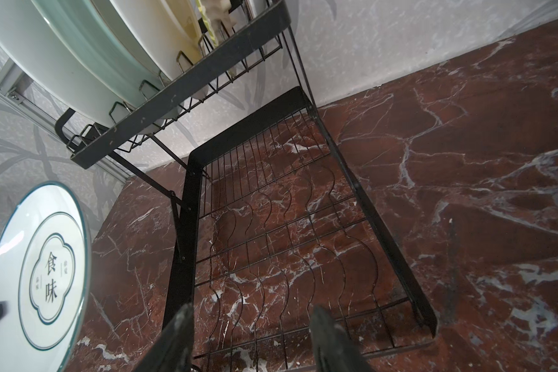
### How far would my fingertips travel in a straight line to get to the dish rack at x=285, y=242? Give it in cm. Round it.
About 25 cm.

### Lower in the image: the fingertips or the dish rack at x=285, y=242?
The fingertips.

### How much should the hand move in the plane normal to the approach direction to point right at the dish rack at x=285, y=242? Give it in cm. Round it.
Right 5 cm and down 13 cm.

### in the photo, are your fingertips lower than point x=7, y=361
No.

